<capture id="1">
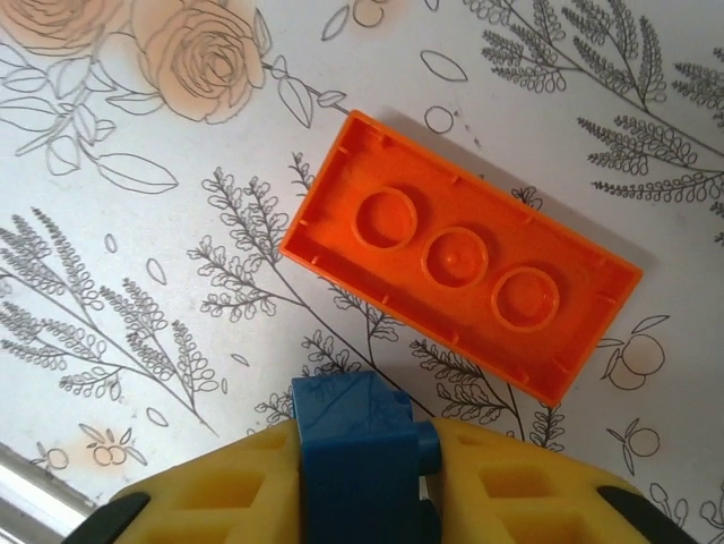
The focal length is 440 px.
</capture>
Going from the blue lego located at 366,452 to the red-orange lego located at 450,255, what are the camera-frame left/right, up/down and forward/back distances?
0.017 m right, 0.035 m up, 0.012 m forward.
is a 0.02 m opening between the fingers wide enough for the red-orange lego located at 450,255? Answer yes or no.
No.
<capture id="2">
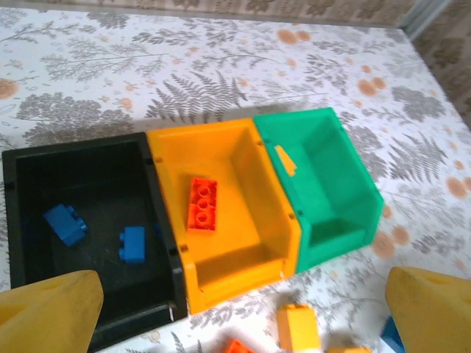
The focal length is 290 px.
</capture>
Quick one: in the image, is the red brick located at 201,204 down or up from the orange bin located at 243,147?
Down.
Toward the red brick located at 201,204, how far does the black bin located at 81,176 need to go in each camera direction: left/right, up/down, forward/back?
0.124 m right, 0.032 m down, 0.030 m forward.
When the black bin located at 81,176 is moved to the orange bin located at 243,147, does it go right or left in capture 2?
Right.
